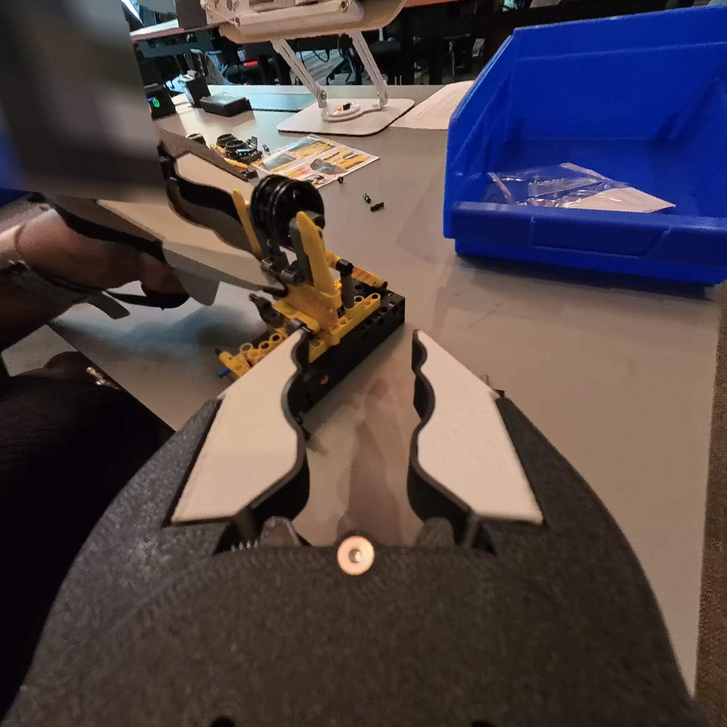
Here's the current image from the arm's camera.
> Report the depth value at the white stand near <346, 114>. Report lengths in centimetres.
53.9 centimetres
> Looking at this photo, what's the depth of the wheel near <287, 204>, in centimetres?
14.4 centimetres
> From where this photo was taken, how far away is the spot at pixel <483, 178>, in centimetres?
31.3 centimetres
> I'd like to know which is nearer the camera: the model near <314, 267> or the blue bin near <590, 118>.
the model
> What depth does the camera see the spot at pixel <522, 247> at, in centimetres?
23.7 centimetres
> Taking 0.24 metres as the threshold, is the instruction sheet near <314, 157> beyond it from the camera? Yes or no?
yes
